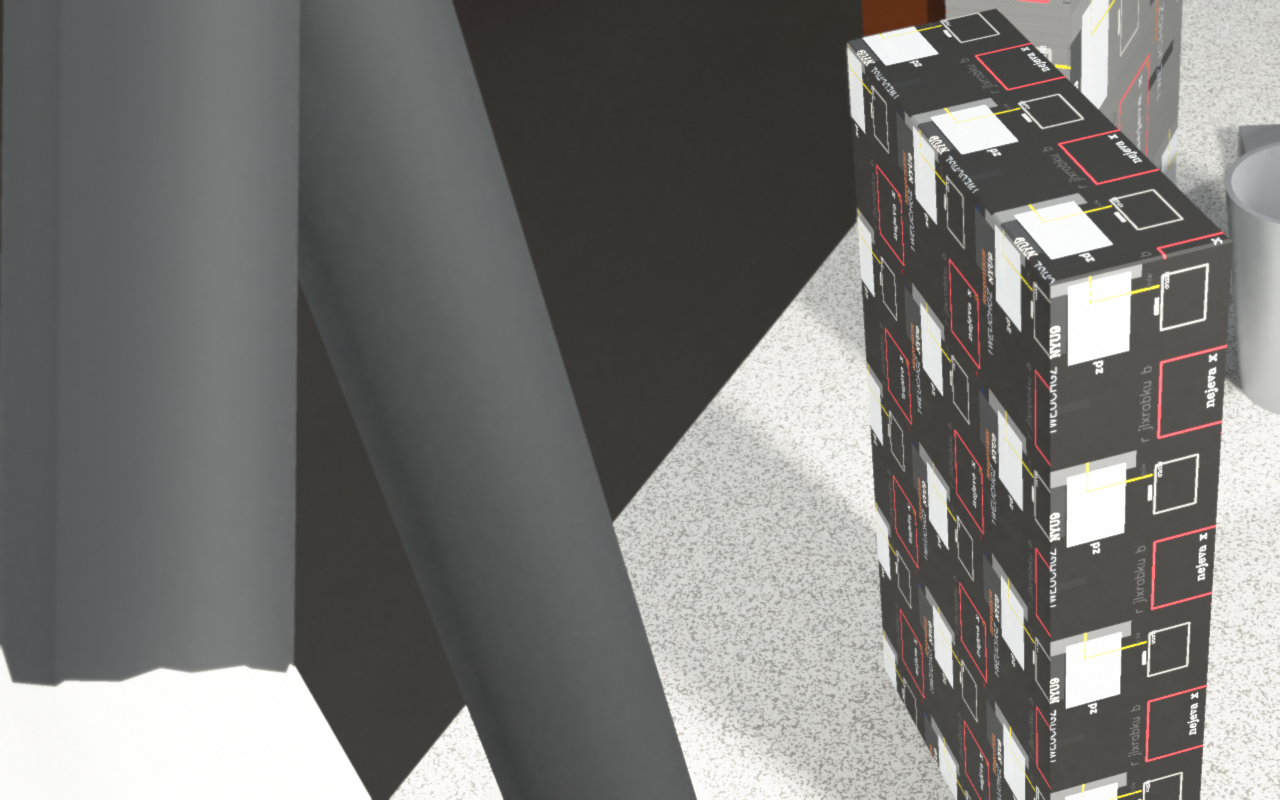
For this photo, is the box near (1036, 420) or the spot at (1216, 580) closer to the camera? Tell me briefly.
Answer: The box near (1036, 420), by the look of it.
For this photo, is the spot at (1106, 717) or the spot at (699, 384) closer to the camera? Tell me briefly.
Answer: The spot at (1106, 717), by the look of it.
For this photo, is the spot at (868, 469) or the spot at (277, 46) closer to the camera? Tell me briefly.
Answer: The spot at (277, 46), by the look of it.
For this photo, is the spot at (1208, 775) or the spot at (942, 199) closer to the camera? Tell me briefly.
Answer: The spot at (942, 199), by the look of it.
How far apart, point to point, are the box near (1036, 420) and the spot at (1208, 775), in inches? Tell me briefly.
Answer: It comes to 10.5 in.
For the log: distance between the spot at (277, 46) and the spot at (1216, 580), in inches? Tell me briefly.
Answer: Close to 25.5 in.
